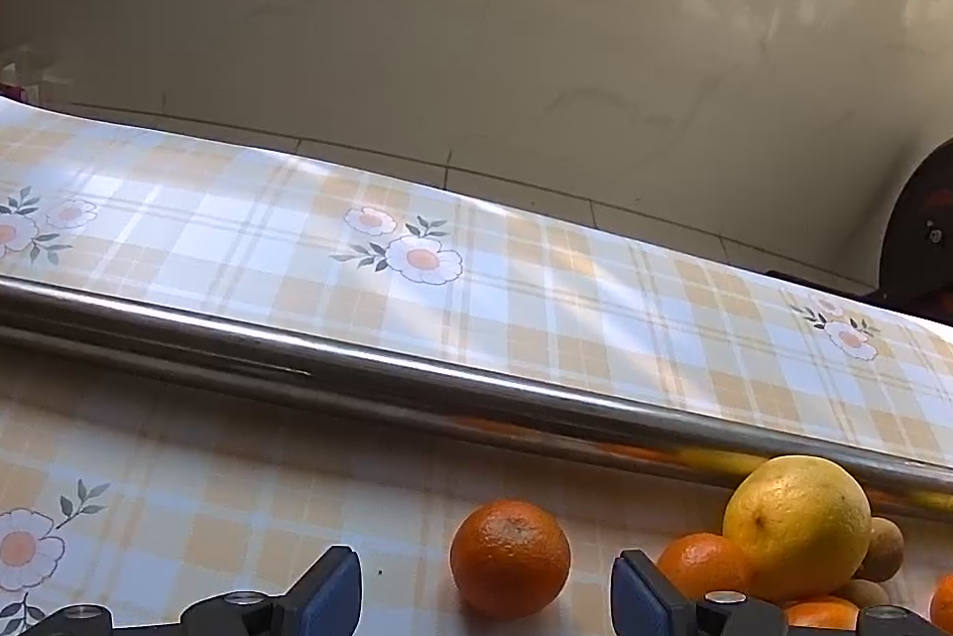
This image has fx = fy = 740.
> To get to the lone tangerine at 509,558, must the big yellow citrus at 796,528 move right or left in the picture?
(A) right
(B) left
B
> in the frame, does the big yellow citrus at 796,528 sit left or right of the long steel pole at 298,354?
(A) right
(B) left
A
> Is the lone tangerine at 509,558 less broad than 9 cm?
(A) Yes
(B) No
A
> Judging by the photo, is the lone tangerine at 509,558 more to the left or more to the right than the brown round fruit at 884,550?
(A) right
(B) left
B
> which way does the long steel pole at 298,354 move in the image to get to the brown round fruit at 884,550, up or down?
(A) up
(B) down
B
